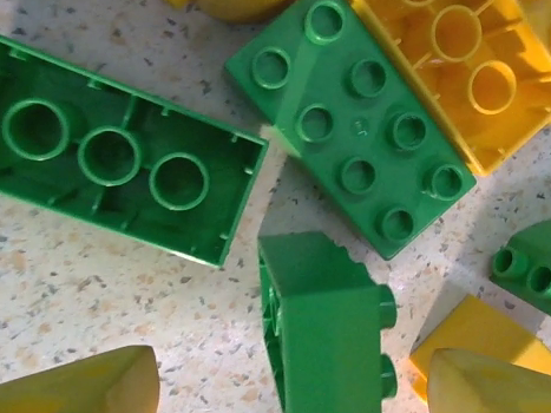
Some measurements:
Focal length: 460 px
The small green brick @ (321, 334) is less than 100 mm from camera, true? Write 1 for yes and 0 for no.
1
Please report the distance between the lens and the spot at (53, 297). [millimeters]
126
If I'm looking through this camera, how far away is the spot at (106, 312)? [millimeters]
129
